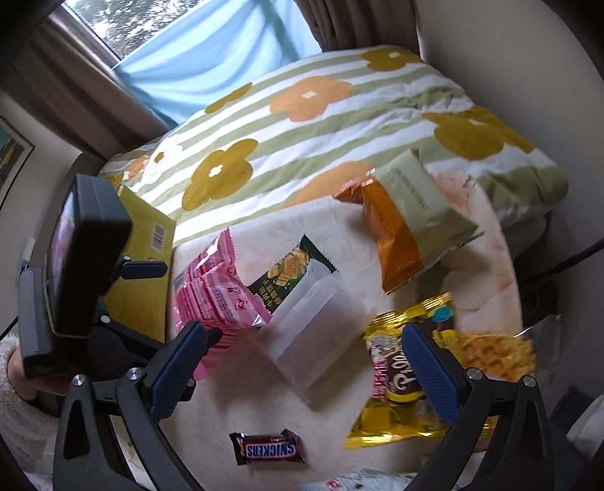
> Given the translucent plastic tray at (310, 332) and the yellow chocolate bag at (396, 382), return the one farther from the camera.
The translucent plastic tray
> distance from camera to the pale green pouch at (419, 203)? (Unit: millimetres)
162 mm
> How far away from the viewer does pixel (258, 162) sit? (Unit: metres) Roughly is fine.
0.62 m
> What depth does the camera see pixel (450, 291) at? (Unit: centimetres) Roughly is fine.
17 cm
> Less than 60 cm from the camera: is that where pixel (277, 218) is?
Yes
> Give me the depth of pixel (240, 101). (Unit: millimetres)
796 mm
